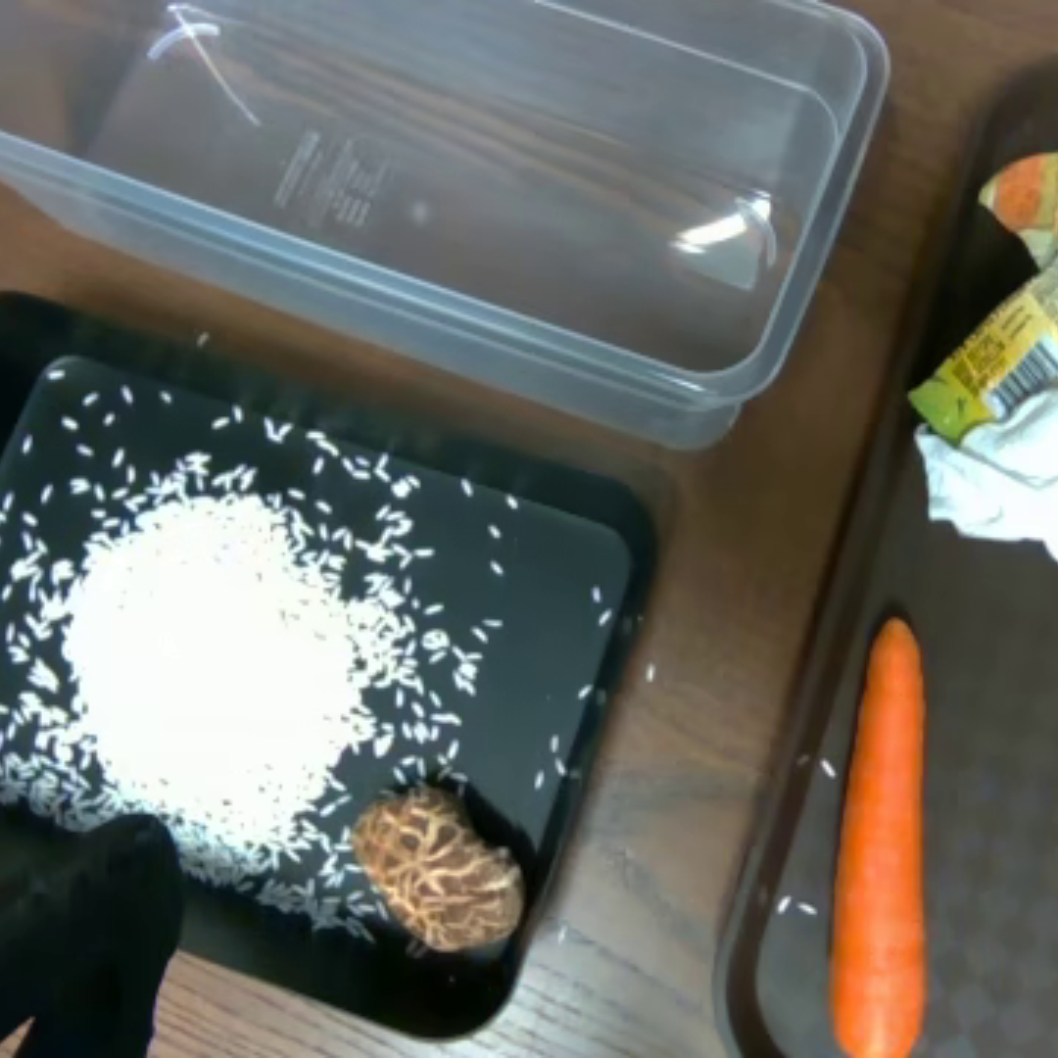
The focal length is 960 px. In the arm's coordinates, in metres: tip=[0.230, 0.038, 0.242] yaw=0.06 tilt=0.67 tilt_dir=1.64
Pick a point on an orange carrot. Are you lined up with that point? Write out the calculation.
Orange carrot: at (880, 974)
Spot straight below the gripper: (641, 773)
Error right in the picture ≈ 0.075 m
Error up in the picture ≈ -0.061 m
Picture right, in the arm's axes = (cos(yaw), sin(yaw)) = (cos(0.06), sin(0.06)) = (0.998, 0.060)
Picture up, in the arm's axes = (-sin(yaw), cos(yaw)) = (-0.060, 0.998)
Move = error right · picture right + error up · picture up = 0.075 · (0.998, 0.060) + (-0.061) · (-0.060, 0.998) = (0.079, -0.056) m
Goal = tip + move = (0.230, 0.038) + (0.079, -0.056) = (0.309, -0.018) m
Length of the move = √(0.079² + (-0.056)²) = 0.097 m
Lined up (within 0.02 m)? 0.097 ≥ 0.02, so no
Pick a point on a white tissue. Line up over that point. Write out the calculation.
White tissue: at (1056, 480)
Spot straight below the gripper: (641, 773)
Error right in the picture ≈ 0.141 m
Error up in the picture ≈ 0.099 m
Picture right, in the arm's axes = (cos(yaw), sin(yaw)) = (cos(0.06), sin(0.06)) = (0.998, 0.060)
Picture up, in the arm's axes = (-sin(yaw), cos(yaw)) = (-0.060, 0.998)
Move = error right · picture right + error up · picture up = 0.141 · (0.998, 0.060) + 0.099 · (-0.060, 0.998) = (0.135, 0.107) m
Goal = tip + move = (0.230, 0.038) + (0.135, 0.107) = (0.365, 0.145) m
Length of the move = √(0.135² + 0.107²) = 0.172 m
Lined up before moving (within 0.02 m)? 0.172 ≥ 0.02, so no
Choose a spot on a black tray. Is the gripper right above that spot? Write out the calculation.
Black tray: at (436, 997)
Spot straight below the gripper: (641, 773)
Error right in the picture ≈ -0.070 m
Error up in the picture ≈ -0.074 m
Picture right, in the arm's axes = (cos(yaw), sin(yaw)) = (cos(0.06), sin(0.06)) = (0.998, 0.060)
Picture up, in the arm's axes = (-sin(yaw), cos(yaw)) = (-0.060, 0.998)
Move = error right · picture right + error up · picture up = -0.070 · (0.998, 0.060) + (-0.074) · (-0.060, 0.998) = (-0.065, -0.078) m
Goal = tip + move = (0.230, 0.038) + (-0.065, -0.078) = (0.165, -0.040) m
Length of the move = √((-0.065)² + (-0.078)²) = 0.102 m
Lined up (within 0.02 m)? 0.102 ≥ 0.02, so no
